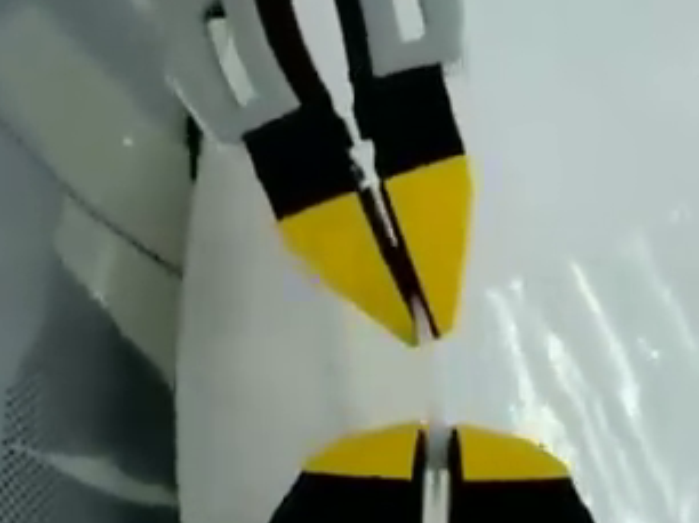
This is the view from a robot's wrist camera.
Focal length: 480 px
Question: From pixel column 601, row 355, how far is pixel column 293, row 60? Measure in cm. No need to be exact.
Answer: 18 centimeters

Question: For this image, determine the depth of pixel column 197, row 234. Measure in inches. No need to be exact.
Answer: 10 inches

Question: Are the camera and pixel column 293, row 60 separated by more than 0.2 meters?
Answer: No

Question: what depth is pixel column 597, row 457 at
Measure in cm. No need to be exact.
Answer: 17 centimeters

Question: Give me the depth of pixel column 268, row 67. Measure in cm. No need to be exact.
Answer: 11 centimeters

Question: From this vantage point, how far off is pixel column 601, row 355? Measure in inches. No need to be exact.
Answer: 8 inches

